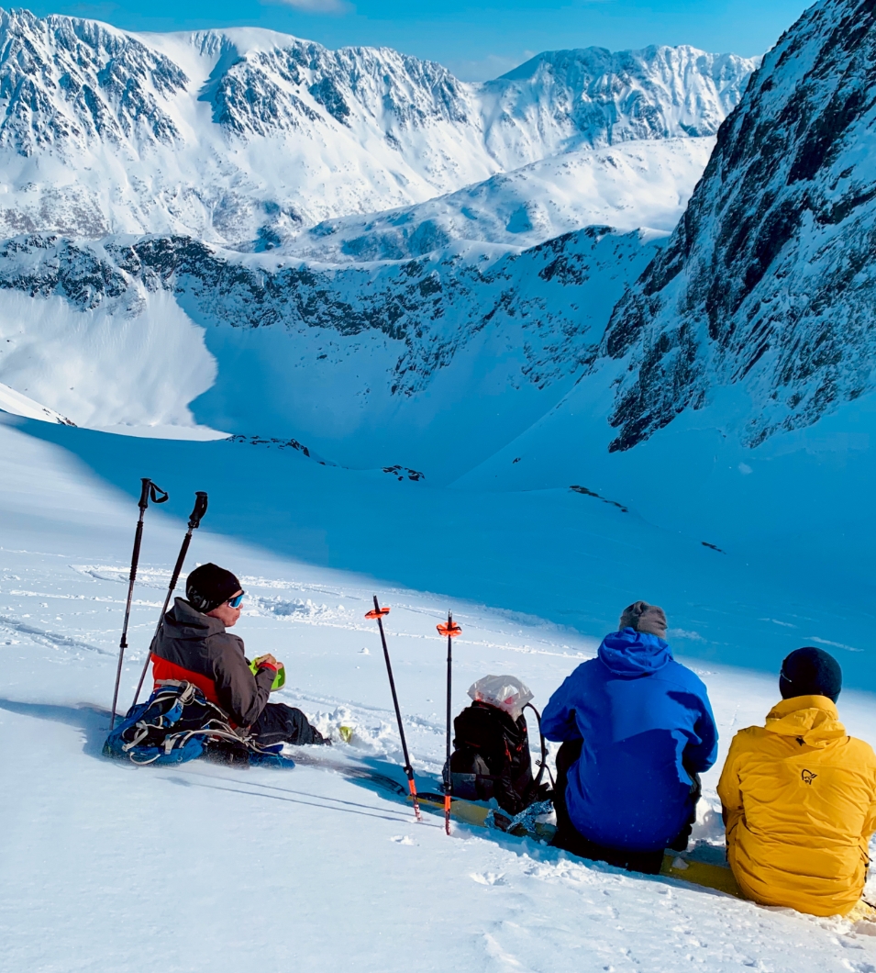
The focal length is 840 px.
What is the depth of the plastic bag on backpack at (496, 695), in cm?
474.6
